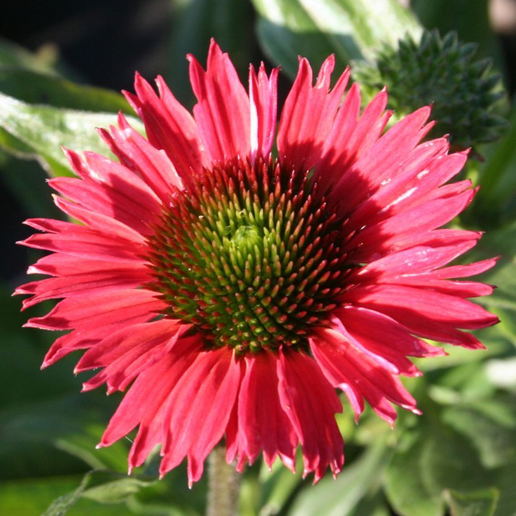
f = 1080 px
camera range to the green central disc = 0.202 meters.
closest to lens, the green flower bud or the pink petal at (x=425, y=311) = The pink petal.
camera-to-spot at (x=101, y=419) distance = 0.273 meters.
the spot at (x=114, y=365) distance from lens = 0.176 meters.
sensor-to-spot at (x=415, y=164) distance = 0.186 meters.
